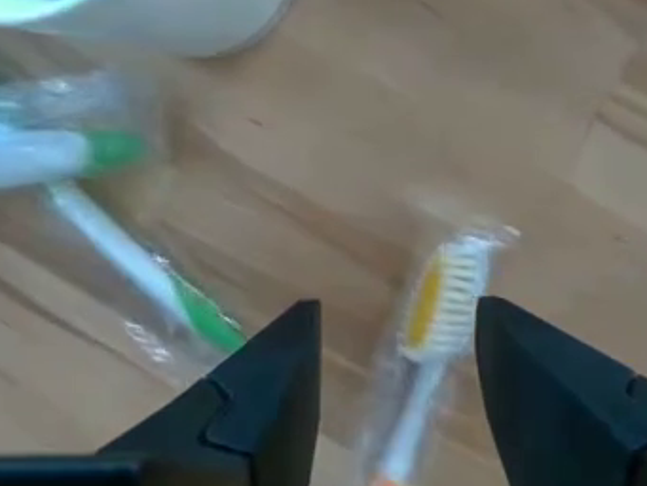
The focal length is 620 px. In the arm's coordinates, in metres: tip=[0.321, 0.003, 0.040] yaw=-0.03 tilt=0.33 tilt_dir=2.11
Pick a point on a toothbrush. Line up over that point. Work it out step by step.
Toothbrush: pixel (441, 317)
Where the gripper would land: (425, 274)
Error right in the image ~ 0.004 m
Error up in the image ~ -0.010 m
Image right, in the arm's axes = (cos(yaw), sin(yaw)) = (cos(-0.03), sin(-0.03)) = (1.000, -0.030)
Image up, in the arm's axes = (-sin(yaw), cos(yaw)) = (0.030, 1.000)
Move = error right * image right + error up * image up = 0.004 * (1.000, -0.030) + (-0.010) * (0.030, 1.000) = (0.004, -0.010) m
New position = tip + move = (0.321, 0.003) + (0.004, -0.010) = (0.325, -0.007) m
Distance to move = sqrt(0.004**2 + (-0.010)**2) = 0.011 m
Lined up to begin with (within 0.02 m)? 0.011 < 0.02, so yes
